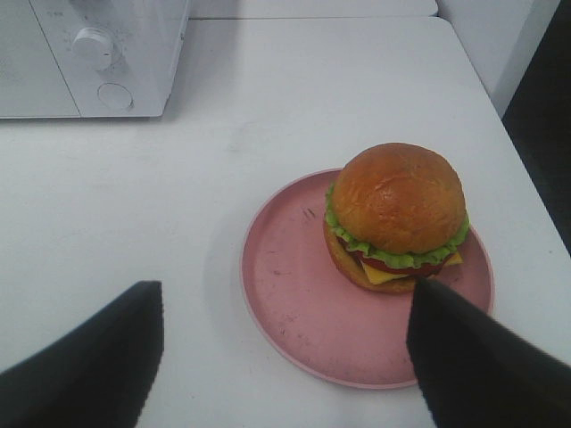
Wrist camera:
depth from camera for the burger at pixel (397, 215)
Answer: roughly 324 millimetres
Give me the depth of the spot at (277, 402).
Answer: roughly 332 millimetres
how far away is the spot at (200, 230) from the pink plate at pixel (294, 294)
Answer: roughly 114 millimetres
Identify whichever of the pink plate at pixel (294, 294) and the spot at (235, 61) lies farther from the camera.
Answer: the spot at (235, 61)
